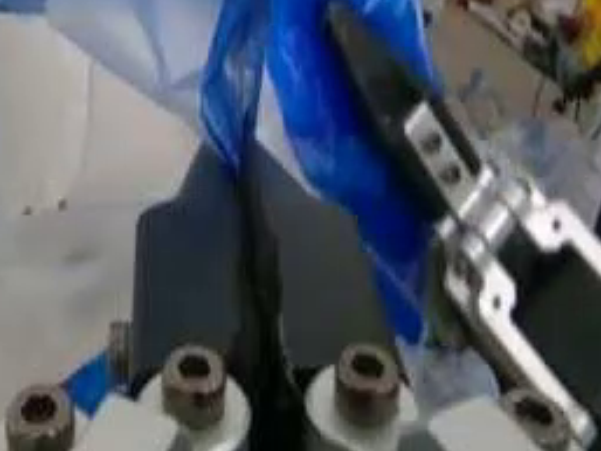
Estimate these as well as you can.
Question: distance from camera to the spot at pixel [389, 125]?
Answer: Its depth is about 244 mm.

Question: Depth to the spot at pixel [503, 332], please.
Answer: 247 mm, roughly.

Question: What depth does the camera see the spot at pixel [249, 375] at?
Answer: Its depth is about 98 mm.

Question: I want to know how far the spot at pixel [567, 309] is from the camera.
Answer: Its depth is about 249 mm.

